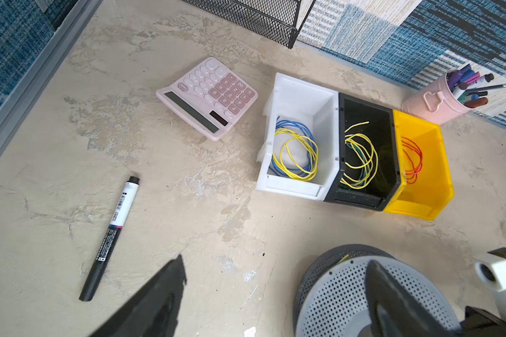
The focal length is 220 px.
Splitting the image with a vertical line between the grey perforated spool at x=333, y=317 and the pink calculator, is the pink calculator in the right or left part?
left
If this photo were printed across a two-page spread, which page would the grey perforated spool be on, left or right?
right
Cropping in from just one edge, from which edge, bottom or top, would the grey perforated spool survive longer than the pink calculator?
top
Viewed upside down, would the pink calculator look lower in the photo than the grey perforated spool?
yes
